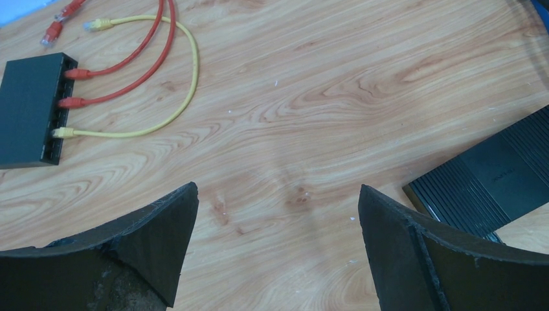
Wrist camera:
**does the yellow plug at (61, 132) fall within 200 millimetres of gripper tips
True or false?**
false

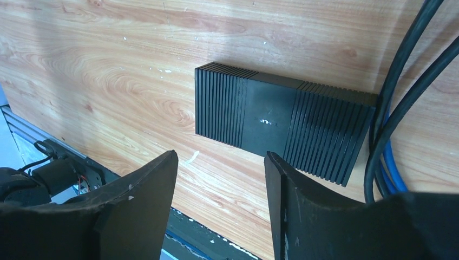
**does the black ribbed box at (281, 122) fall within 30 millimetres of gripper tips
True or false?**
false

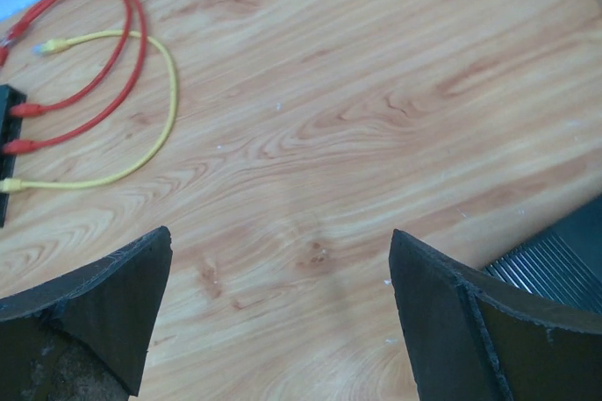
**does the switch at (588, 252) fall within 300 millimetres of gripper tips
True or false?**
true

